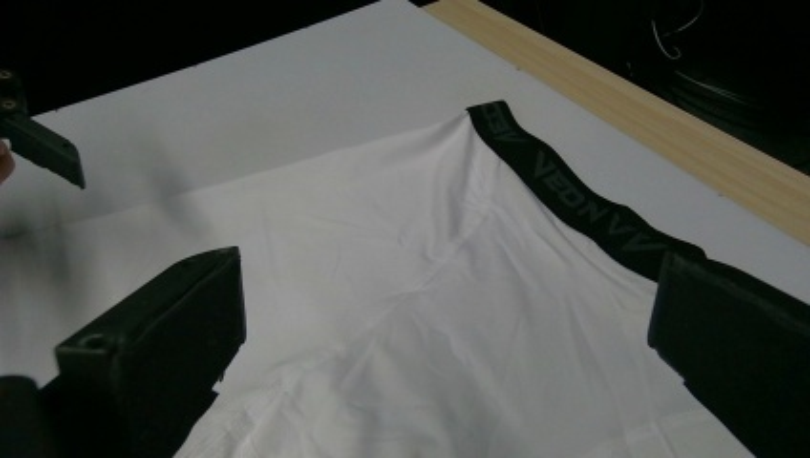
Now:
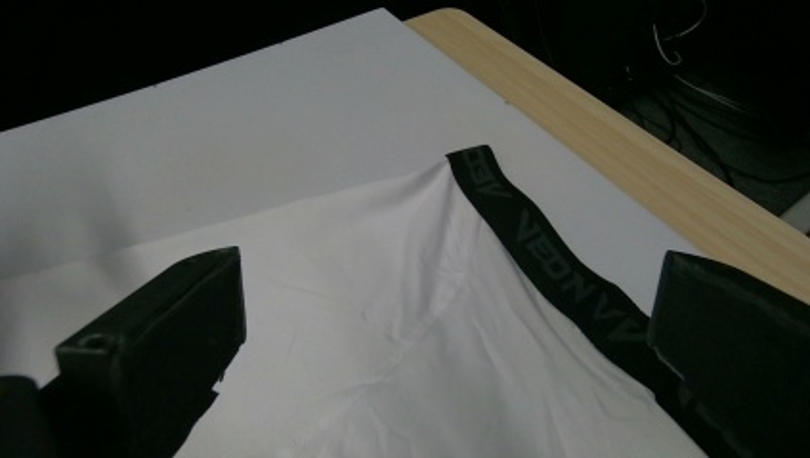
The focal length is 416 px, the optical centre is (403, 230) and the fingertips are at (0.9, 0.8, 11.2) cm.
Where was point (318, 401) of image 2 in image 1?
[363, 307]
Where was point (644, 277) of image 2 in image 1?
[653, 203]
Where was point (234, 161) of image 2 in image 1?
[271, 123]
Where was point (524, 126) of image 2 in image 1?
[535, 86]
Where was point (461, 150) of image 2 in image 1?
[480, 104]
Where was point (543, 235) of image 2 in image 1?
[558, 172]
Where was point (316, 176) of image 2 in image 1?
[346, 132]
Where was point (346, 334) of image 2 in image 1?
[385, 255]
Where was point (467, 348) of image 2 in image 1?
[494, 262]
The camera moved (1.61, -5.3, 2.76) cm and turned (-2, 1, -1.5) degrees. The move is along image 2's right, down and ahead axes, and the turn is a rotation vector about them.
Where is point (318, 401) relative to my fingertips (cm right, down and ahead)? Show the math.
Match in image 1: (363, 307)
Lens distortion: small
Without the rotation = (363, 307) rotated by (2, -1, 1.5) degrees = (354, 291)
Disparity in y = 291 - 401 = -110 px
Pixels from centre = 291 - 230 = 61 px
Depth = (focal length * move down - pixels from centre * move ahead) / disparity = (416 * (-5.3) - 61 * 2.76) / (-110) = (-2204.8 - 168.36) / (-110) = -2373.16 / (-110) = 21.6 cm
Right of the camera = (x - centre x) * depth / focal length = (318 - 403) * 21.6 / 416 = -4.4 cm
Down from the camera = (y - centre y) * depth / focal length = (401 - 230) * 21.6 / 416 = 8.9 cm
From the fingertips = (right, down, depth) - fingertips = (-4.4, 8.9, 21.6) - (0.9, 0.8, 11.2) = (-5.3, 8.1, 10.4) cm
Is that point where the fingertips would close? no
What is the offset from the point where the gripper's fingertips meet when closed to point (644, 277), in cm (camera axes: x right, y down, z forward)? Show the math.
Match in image 1: (653, 203)
Lens distortion: small
Without the rotation = (653, 203) rotated by (2, -1, 1.5) degrees = (645, 195)
Disparity in y = 195 - 277 = -82 px
Pixels from centre = 195 - 230 = -35 px
Depth = (focal length * move down - pixels from centre * move ahead) / disparity = (416 * (-5.3) - (-35) * 2.76) / (-82) = (-2204.8 - (-96.6)) / (-82) = -2108.2 / (-82) = 25.7 cm
Right of the camera ≈ 15.1 cm
Down from the camera ≈ 2.9 cm
From the fingertips = (right, down, depth) - fingertips = (15.1, 2.9, 25.7) - (0.9, 0.8, 11.2) = (14.2, 2.1, 14.5) cm
Is that point where the fingertips would close? no
